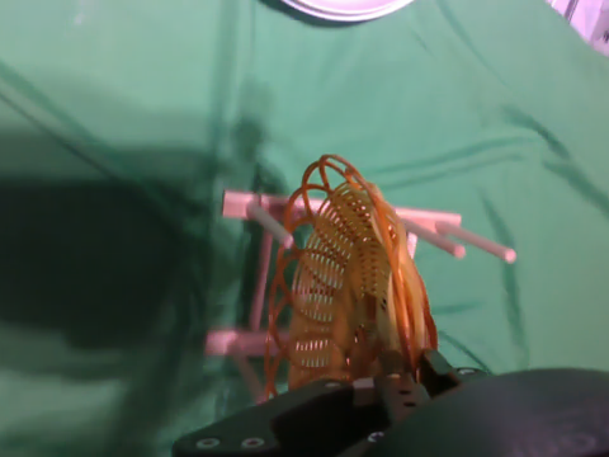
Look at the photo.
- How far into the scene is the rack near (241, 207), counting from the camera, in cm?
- 43.5 centimetres.
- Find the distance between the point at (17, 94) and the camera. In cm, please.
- 37.4 centimetres.
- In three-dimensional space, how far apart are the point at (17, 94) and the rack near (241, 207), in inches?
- 6.5 inches.
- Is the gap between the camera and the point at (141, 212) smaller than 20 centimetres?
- No.
